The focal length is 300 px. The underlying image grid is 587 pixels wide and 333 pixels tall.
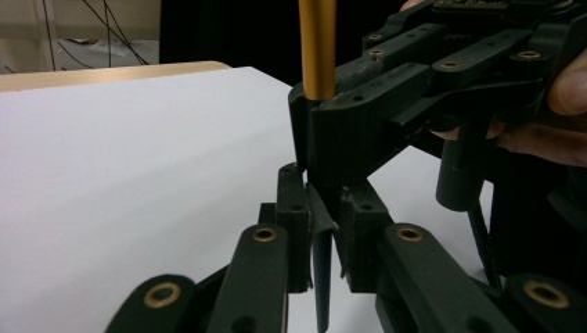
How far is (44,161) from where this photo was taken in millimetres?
258

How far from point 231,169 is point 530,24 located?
270 millimetres

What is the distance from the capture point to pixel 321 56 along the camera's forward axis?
6.9 centimetres

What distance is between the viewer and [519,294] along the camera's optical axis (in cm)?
5.3

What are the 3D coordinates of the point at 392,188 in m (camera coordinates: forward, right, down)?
(0.372, 0.122, 0.026)

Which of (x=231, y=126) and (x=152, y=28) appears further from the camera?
(x=152, y=28)

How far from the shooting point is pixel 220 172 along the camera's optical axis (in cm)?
31.5

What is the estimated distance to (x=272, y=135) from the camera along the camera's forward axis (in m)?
0.41

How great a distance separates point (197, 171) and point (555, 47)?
282mm

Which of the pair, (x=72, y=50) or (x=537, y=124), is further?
(x=72, y=50)

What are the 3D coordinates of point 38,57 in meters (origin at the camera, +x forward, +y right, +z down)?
(1.363, -1.169, -0.499)

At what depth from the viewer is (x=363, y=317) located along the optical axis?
0.725ft

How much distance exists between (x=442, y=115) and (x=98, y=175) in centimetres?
27.7

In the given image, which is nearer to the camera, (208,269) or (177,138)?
(208,269)

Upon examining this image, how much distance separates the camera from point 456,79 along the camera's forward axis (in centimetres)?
8.9

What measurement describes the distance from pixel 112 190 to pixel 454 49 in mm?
265

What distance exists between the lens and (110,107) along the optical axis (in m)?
0.36

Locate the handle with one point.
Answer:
[321, 278]
